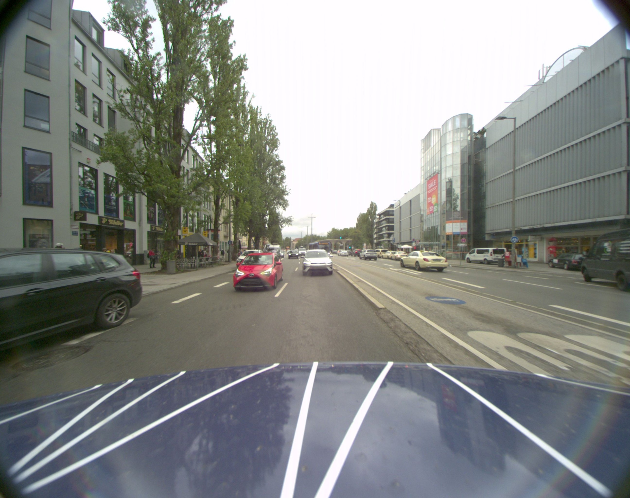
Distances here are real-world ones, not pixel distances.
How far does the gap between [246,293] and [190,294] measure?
8.26 ft

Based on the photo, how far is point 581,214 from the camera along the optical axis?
21339 millimetres

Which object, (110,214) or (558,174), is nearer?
(110,214)

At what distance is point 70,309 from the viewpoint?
3845mm

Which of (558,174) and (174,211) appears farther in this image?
(558,174)

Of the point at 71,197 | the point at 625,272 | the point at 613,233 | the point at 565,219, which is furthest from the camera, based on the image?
the point at 565,219

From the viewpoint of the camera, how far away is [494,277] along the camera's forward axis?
1477cm

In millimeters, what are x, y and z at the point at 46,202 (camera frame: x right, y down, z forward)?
(-17245, -3124, 14125)

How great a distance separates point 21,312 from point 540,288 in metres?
16.7

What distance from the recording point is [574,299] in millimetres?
8309

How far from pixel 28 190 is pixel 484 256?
132 ft

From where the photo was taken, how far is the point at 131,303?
509 cm

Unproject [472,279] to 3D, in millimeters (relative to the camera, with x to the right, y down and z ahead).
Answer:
(9381, 1704, 13323)

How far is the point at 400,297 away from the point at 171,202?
535 inches

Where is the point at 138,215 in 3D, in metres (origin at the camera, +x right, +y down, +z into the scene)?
(-17.63, -3.59, 21.89)

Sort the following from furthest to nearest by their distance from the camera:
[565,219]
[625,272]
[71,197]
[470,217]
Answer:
[470,217] → [565,219] → [71,197] → [625,272]

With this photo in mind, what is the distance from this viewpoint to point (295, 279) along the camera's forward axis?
485 inches

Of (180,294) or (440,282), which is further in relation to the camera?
(440,282)

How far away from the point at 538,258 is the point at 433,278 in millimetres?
25273

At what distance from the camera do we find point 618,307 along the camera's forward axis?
711cm

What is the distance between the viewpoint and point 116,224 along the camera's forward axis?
62.0 ft

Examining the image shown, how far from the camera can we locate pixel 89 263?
4.41 m

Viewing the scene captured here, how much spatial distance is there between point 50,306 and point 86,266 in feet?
3.25
